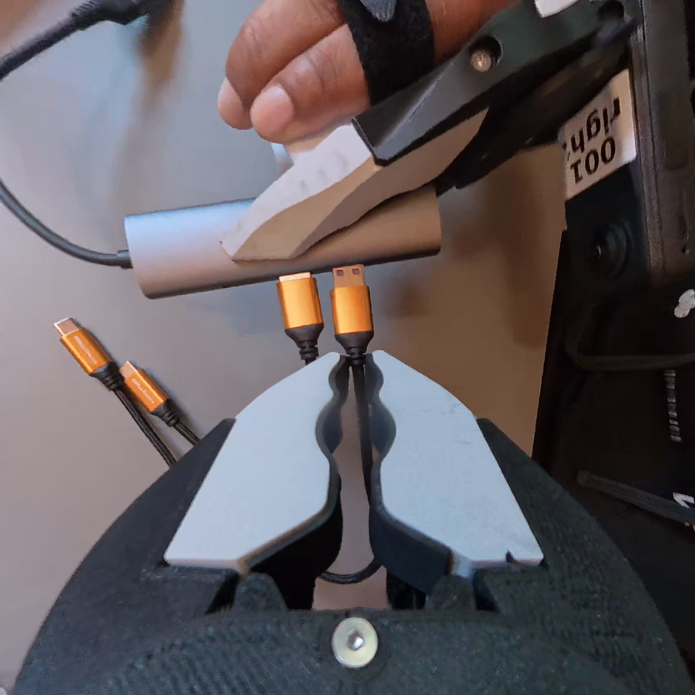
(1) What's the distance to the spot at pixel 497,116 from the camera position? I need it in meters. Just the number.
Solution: 0.133
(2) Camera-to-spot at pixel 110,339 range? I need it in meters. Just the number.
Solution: 0.197
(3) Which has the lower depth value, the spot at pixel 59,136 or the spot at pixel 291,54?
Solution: spot at pixel 291,54
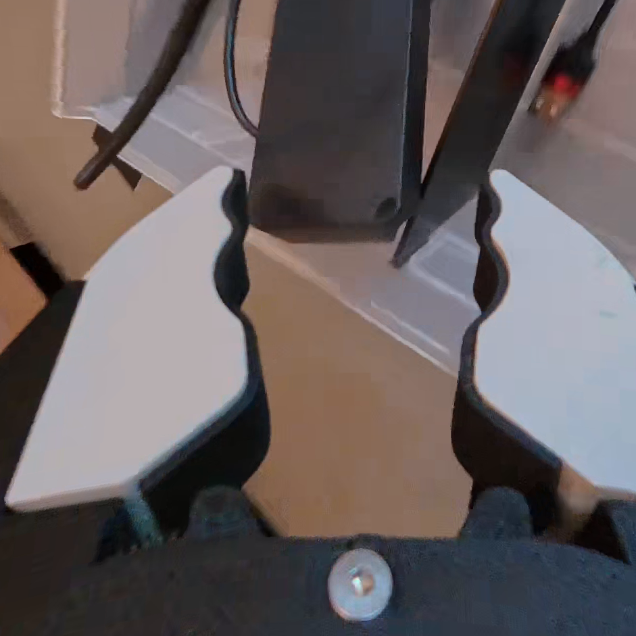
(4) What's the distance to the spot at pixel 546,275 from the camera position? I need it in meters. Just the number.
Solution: 0.090
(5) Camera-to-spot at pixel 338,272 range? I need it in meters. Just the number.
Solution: 0.166
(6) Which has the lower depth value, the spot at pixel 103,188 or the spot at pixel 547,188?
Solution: spot at pixel 547,188
